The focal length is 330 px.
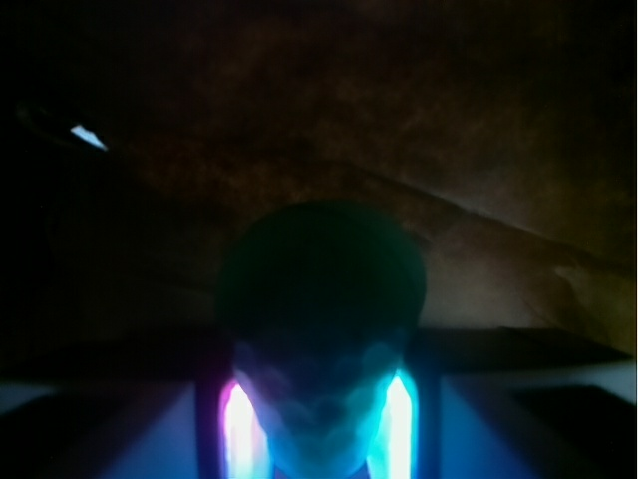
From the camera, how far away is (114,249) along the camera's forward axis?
64 millimetres

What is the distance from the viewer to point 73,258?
0.063m

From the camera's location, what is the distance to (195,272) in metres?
0.067

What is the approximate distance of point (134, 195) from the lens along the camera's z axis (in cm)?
6.2

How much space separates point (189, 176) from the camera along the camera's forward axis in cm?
6.2

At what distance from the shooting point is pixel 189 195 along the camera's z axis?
6.3 centimetres

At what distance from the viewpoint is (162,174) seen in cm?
6.1

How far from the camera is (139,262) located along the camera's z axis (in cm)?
6.5

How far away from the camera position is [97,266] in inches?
2.52
